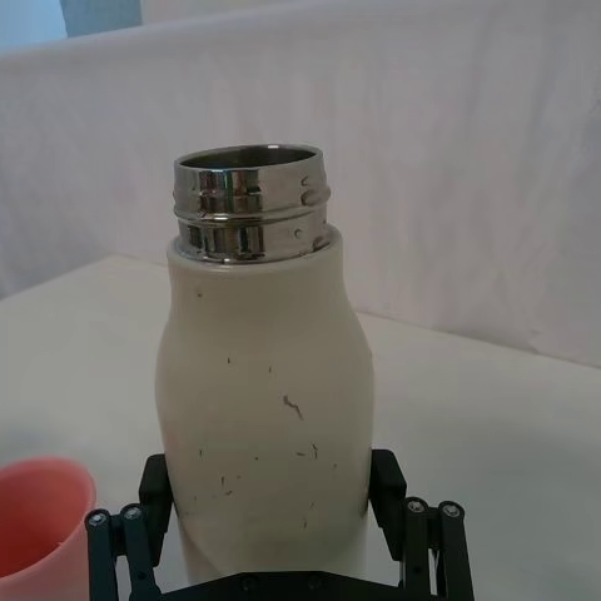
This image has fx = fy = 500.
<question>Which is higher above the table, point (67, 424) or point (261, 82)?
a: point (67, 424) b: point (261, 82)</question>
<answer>b</answer>
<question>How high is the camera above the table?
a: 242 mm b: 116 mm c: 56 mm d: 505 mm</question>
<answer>a</answer>
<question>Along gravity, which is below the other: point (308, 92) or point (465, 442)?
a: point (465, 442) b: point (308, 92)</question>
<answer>a</answer>
